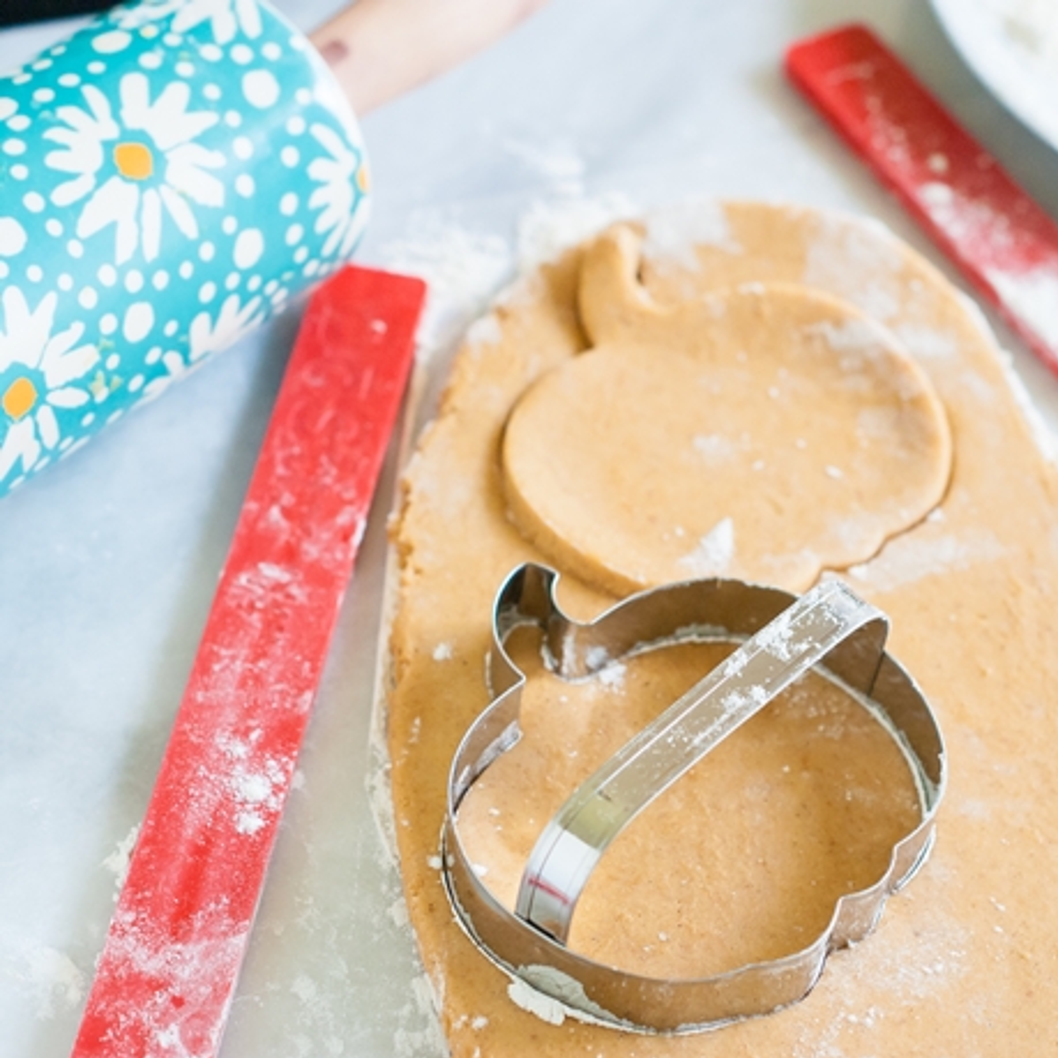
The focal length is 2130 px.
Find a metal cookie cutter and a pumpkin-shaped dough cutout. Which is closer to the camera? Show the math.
Metal cookie cutter: at (664, 761), depth ≈ 33.5 cm
Pumpkin-shaped dough cutout: at (720, 434), depth ≈ 41.1 cm
Comparison: 33.5 < 41.1
Closer: metal cookie cutter
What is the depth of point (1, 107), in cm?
37.0
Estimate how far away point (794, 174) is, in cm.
48.8
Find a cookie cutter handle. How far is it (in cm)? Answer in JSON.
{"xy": [692, 743], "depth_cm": 33.8}
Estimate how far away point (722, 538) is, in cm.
39.6
